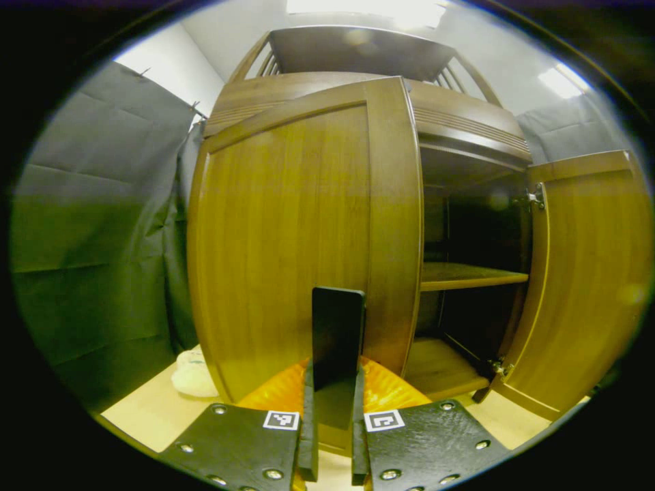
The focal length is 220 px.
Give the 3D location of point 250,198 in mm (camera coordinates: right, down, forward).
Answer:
(-80, -56, 213)

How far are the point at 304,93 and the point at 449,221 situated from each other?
1.823 feet

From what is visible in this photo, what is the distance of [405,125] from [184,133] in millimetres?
1627

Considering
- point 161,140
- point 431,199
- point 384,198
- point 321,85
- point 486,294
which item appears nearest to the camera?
point 384,198

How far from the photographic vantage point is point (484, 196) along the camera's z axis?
0.419 metres

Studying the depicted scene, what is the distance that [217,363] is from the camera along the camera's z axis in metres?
0.253

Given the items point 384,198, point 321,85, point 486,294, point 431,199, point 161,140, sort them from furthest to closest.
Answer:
point 161,140, point 431,199, point 486,294, point 321,85, point 384,198

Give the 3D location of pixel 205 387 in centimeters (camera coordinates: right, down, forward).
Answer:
(-29.5, 38.3, 35.5)

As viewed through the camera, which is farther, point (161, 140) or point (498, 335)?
point (161, 140)

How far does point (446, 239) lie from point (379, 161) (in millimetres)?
563

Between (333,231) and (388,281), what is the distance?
0.062 m

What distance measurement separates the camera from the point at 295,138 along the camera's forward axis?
18.8 cm

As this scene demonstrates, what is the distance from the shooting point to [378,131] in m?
0.154

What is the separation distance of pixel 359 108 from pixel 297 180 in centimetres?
9.7

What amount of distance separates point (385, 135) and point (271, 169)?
11.5 cm

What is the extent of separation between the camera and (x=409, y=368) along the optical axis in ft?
1.455

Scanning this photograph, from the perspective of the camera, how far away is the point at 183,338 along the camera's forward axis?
3.176 feet

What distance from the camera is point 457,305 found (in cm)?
52.4

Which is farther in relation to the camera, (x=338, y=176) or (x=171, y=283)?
(x=171, y=283)

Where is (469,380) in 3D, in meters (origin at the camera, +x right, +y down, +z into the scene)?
(0.326, 0.345, 0.325)

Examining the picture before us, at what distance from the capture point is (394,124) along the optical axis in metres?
0.147

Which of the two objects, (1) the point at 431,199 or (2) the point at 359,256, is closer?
(2) the point at 359,256

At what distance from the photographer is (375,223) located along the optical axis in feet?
0.522
